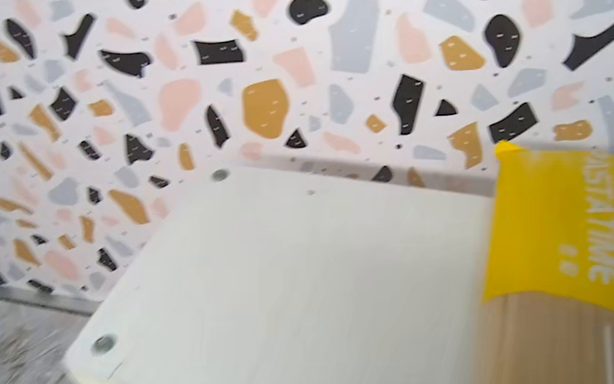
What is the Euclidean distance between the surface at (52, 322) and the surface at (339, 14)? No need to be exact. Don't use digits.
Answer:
Six hundred seventeen millimetres
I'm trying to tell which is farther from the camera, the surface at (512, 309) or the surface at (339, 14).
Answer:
The surface at (339, 14)
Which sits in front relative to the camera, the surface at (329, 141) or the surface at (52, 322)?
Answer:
The surface at (329, 141)
